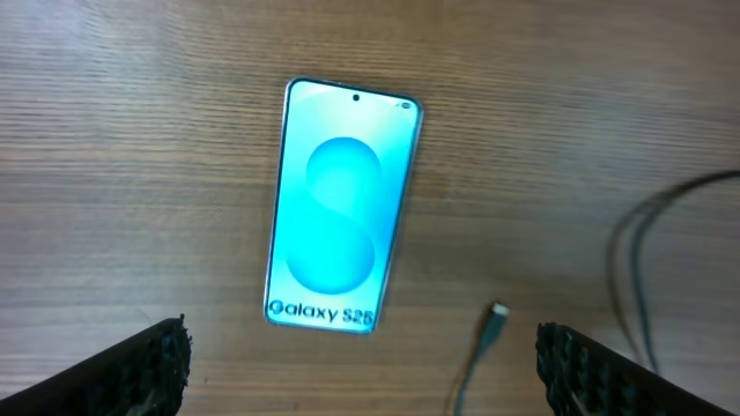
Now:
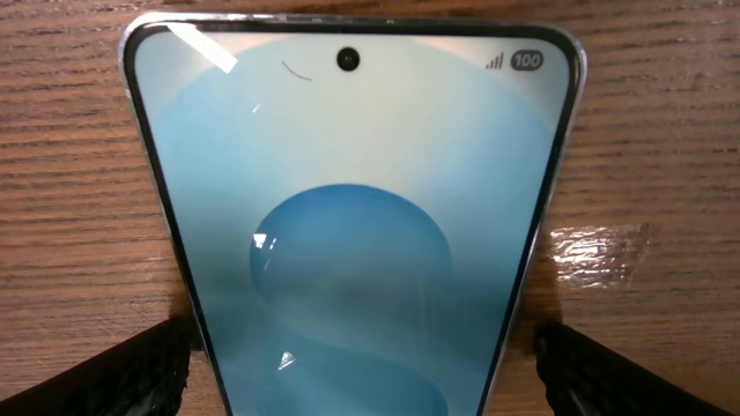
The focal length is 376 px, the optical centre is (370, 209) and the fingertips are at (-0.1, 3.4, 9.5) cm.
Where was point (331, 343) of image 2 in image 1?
[327, 206]
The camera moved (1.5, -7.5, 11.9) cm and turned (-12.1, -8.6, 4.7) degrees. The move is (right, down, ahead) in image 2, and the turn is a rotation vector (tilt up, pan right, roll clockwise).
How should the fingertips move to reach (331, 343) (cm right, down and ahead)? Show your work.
Match in image 1: (327, 206)
Lens distortion: small
Without the rotation = (327, 206) rotated by (12.1, 8.6, -4.7) degrees = (380, 127)
Shift in y = 127 − 343 = -216 px
Pixels from centre = 127 − 209 = -82 px
Depth = (focal length × move down − pixels from centre × move ahead) / shift = (376 × (-7.5) − (-82) × 11.9) / (-216) = (-2820 − (-975.8)) / (-216) = -1844.2 / (-216) = 8.5 cm
Right of the camera = (x − centre x) × depth / focal length = (331 − 370) × 8.5 / 376 = -0.9 cm
Down from the camera = (y − centre y) × depth / focal length = (343 − 209) × 8.5 / 376 = 3.0 cm
From the fingertips = (right, down, depth) − fingertips = (-0.9, 3.0, 8.5) − (-0.1, 3.4, 9.5) = (-0.8, -0.4, -1.0) cm
Between the fingers? yes
